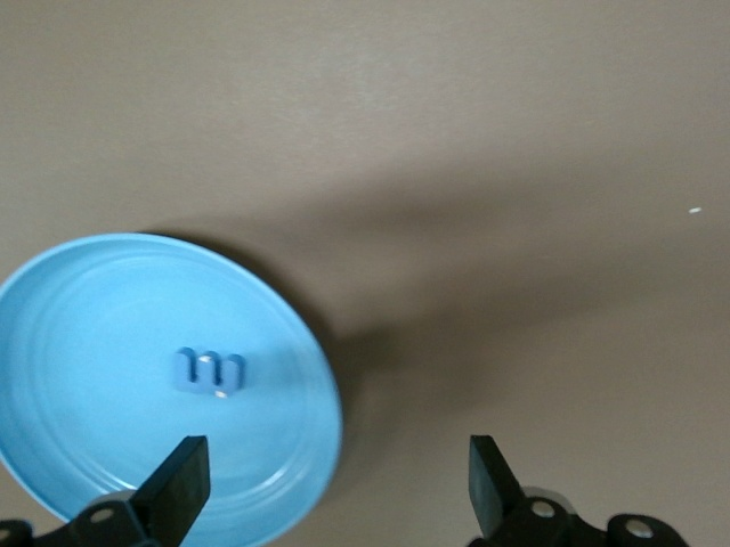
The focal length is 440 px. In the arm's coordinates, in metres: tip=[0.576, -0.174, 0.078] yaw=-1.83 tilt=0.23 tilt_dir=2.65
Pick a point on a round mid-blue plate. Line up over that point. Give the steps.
Round mid-blue plate: pixel (105, 316)
Going straight down, the gripper lands at: (357, 343)
Error right in the image ≈ -0.139 m
Error up in the image ≈ 0.019 m
Image right, in the arm's axes = (cos(yaw), sin(yaw)) = (cos(-1.83), sin(-1.83)) = (-0.256, -0.967)
Image up, in the arm's axes = (-sin(yaw), cos(yaw)) = (0.967, -0.256)
Move = error right × image right + error up × image up = -0.139 × (-0.256, -0.967) + 0.019 × (0.967, -0.256) = (0.054, 0.130) m
Target = tip + move = (0.576, -0.174) + (0.054, 0.130) = (0.630, -0.044) m
Distance to move = √(0.054² + 0.130²) = 0.141 m
Lined up before moving (within 0.02 m)? 0.141 ≥ 0.02, so no
